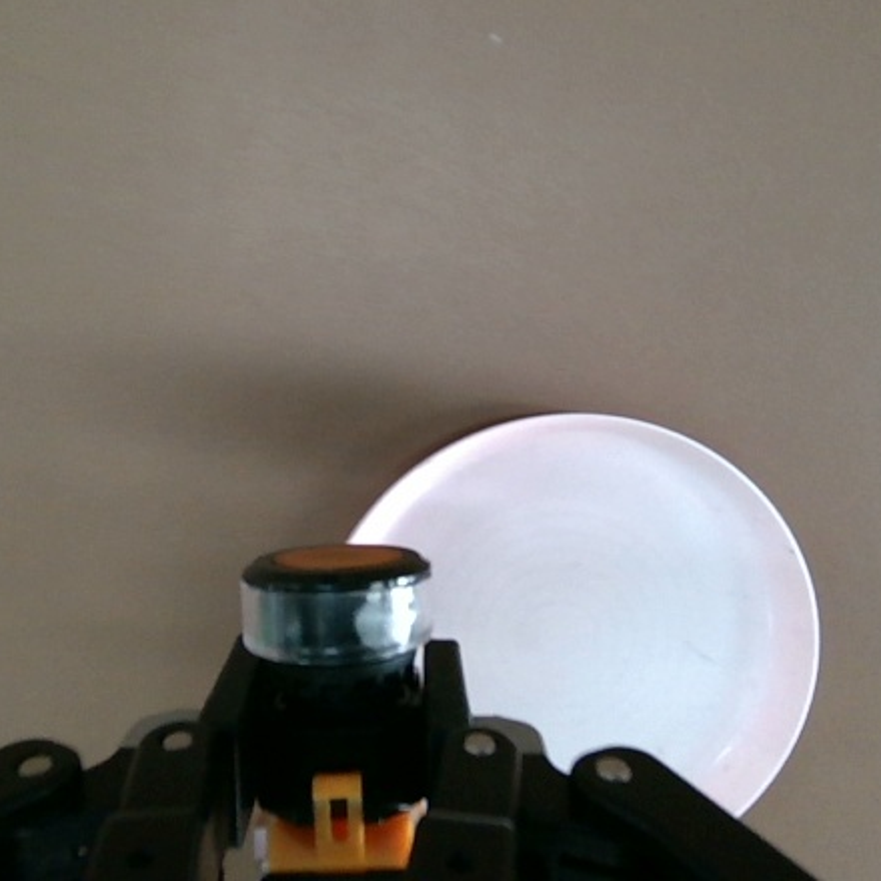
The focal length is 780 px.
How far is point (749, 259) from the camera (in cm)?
28.1
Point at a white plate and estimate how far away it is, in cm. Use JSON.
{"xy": [623, 591], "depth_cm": 28.9}
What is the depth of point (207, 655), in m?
0.30
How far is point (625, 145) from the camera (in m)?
0.28
